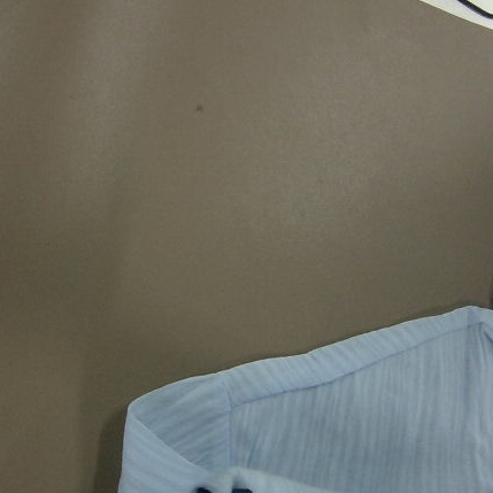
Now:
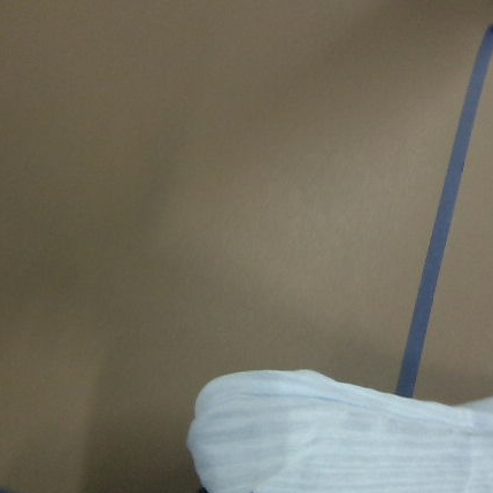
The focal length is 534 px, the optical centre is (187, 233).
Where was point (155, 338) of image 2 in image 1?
out of view
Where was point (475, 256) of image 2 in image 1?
out of view
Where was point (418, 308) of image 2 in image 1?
out of view
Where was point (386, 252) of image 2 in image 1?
out of view
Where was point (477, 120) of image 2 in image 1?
out of view
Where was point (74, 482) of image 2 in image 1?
out of view
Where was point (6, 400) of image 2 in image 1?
out of view
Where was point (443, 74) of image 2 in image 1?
out of view
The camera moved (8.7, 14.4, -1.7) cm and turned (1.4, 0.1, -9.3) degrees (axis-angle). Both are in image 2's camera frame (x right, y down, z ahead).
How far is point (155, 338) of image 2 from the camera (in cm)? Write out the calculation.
Same point in image 1: out of view, so can't triangulate
Depth ≈ 23.8 cm
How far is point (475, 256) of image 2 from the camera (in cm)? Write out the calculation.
Same point in image 1: out of view, so can't triangulate
Depth ≈ 29.9 cm
